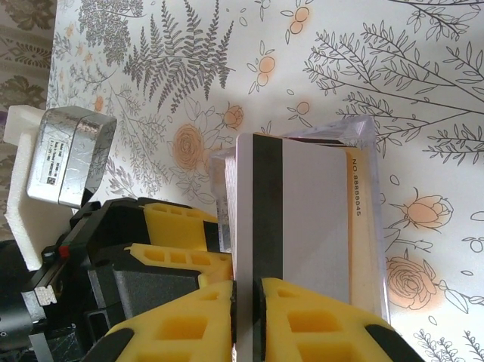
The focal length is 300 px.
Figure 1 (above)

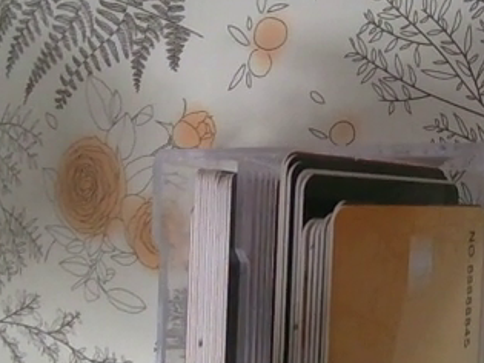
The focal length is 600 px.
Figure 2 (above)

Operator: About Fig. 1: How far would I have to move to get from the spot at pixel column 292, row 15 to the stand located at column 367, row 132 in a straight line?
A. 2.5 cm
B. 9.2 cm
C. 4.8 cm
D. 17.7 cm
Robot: B
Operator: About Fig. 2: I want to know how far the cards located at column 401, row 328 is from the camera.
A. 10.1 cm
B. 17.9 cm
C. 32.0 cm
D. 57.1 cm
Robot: A
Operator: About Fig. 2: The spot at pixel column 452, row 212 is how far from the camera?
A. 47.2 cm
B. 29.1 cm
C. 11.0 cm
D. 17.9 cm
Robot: C
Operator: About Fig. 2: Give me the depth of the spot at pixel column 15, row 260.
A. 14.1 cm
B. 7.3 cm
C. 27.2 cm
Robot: C
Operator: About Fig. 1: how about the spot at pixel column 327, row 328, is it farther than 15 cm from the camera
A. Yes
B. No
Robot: B
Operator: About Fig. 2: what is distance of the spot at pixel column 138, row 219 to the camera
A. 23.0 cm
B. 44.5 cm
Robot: A
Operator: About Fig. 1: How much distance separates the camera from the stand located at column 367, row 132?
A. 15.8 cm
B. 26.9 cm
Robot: A
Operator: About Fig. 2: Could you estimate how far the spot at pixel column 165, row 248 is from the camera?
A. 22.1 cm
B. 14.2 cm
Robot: A
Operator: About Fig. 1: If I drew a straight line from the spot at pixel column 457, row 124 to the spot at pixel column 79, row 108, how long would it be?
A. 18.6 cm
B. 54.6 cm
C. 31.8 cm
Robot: A
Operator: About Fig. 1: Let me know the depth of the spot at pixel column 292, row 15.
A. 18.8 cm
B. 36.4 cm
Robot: A
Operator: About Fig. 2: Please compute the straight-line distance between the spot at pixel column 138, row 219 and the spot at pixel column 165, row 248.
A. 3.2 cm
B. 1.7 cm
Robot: B
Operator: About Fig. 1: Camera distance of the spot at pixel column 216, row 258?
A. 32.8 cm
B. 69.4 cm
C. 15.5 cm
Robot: C
